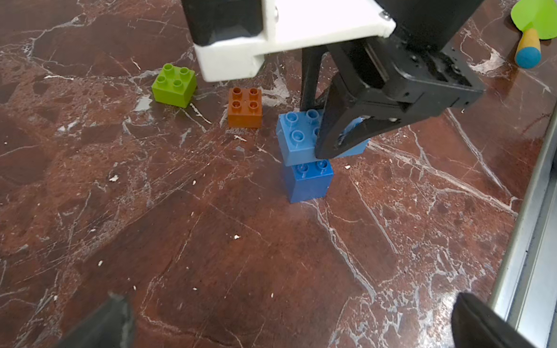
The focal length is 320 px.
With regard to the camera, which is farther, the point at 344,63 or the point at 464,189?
the point at 464,189

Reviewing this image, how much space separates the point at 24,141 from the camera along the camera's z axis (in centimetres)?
28.6

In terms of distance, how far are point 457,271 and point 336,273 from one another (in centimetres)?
10.1

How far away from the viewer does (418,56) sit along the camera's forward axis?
0.474 ft

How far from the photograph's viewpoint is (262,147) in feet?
0.997

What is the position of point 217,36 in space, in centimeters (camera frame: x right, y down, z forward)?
(-2.6, -5.4, 12.9)

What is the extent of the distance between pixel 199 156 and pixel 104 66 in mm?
149

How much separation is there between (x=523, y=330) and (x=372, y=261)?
4.70 inches

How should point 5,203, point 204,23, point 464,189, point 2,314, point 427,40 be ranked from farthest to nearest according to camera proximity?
point 464,189 → point 5,203 → point 2,314 → point 427,40 → point 204,23

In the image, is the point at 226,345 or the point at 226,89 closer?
the point at 226,345

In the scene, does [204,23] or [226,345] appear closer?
[204,23]

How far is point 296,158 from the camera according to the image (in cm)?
22.9

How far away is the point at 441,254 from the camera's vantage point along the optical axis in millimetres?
271

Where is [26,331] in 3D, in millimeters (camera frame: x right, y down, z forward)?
(-161, 92, 226)

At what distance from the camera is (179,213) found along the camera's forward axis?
0.269 m

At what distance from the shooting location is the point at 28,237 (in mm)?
251

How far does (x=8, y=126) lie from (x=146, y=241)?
16.9 centimetres

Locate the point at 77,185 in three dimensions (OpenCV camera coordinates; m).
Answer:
(-0.164, 0.007, 0.272)

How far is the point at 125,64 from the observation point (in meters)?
0.336

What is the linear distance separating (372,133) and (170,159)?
0.588ft

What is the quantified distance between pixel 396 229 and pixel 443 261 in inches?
1.67

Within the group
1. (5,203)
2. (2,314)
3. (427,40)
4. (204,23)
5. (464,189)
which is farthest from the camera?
(464,189)

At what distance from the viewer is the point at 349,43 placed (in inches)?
6.10
